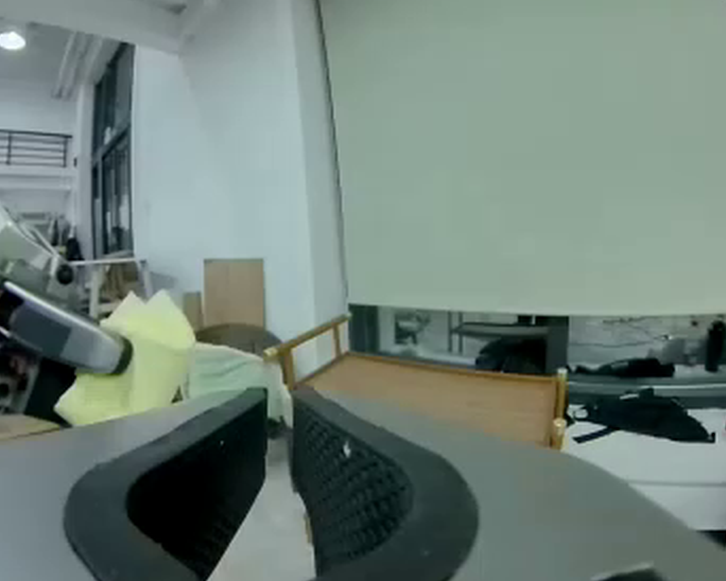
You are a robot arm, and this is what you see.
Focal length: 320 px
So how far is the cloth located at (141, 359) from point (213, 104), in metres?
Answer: 2.028 metres or so.
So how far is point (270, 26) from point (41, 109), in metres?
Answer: 6.686 metres or so.
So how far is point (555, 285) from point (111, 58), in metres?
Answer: 6.659 metres or so.
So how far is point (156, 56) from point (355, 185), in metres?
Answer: 2.469 metres or so.
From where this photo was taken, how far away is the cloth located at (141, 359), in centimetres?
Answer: It's about 16.2 centimetres away.
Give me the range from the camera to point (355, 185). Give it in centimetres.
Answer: Maybe 142.9 centimetres.
